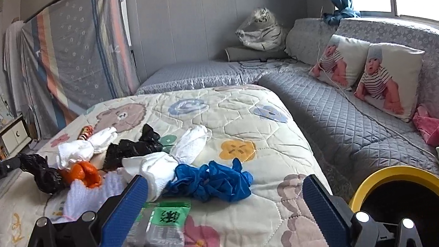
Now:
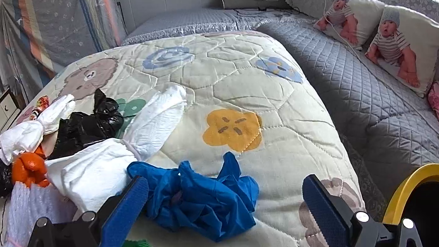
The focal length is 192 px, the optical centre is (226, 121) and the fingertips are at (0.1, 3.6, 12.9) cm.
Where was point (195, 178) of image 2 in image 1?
[219, 166]
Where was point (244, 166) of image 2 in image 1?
[244, 168]
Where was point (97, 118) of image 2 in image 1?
[145, 143]
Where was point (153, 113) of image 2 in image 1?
[189, 139]
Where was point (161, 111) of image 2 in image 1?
[193, 139]
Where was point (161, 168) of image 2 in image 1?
[196, 167]
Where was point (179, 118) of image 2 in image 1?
[203, 145]
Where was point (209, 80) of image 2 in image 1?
[221, 123]
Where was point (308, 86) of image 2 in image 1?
[292, 124]
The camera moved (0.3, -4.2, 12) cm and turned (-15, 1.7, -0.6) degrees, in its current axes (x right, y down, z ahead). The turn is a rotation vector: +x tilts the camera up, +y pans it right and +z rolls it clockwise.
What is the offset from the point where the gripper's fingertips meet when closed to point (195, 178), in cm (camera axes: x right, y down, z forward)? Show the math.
Same point in image 1: (219, 166)
Lens distortion: small
Without the rotation = (219, 166) rotated by (15, -1.7, 0.6) degrees = (213, 115)
Parallax in y = 115 − 178 = -63 px
Pixels from centre = 115 − 121 = -6 px
Depth = (focal length × move down − pixels from centre × move ahead) / parallax = (192 × (-4.2) − (-6) × 12) / (-63) = (-806.4 − (-72)) / (-63) = -734.4 / (-63) = 11.7 cm
Right of the camera = (x − centre x) × depth / focal length = (195 − 226) × 11.7 / 192 = -1.9 cm
Down from the camera = (y − centre y) × depth / focal length = (178 − 121) × 11.7 / 192 = 3.5 cm
Offset = (right, down, depth) − fingertips = (-1.9, 3.5, 11.7) − (0.1, 3.6, 12.9) = (-2.0, -0.1, -1.2) cm
Is that point where the fingertips would close? maybe
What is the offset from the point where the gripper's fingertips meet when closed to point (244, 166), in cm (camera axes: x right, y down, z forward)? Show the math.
Same point in image 1: (244, 168)
Lens distortion: small
Without the rotation = (244, 168) rotated by (15, -1.7, 0.6) degrees = (238, 117)
Parallax in y = 117 − 166 = -49 px
Pixels from centre = 117 − 121 = -4 px
Depth = (focal length × move down − pixels from centre × move ahead) / parallax = (192 × (-4.2) − (-4) × 12) / (-49) = (-806.4 − (-48)) / (-49) = -758.4 / (-49) = 15.5 cm
Right of the camera = (x − centre x) × depth / focal length = (244 − 226) × 15.5 / 192 = 1.5 cm
Down from the camera = (y − centre y) × depth / focal length = (166 − 121) × 15.5 / 192 = 3.6 cm
Offset = (right, down, depth) − fingertips = (1.5, 3.6, 15.5) − (0.1, 3.6, 12.9) = (1.4, 0.0, 2.6) cm
Is that point where the fingertips would close? no
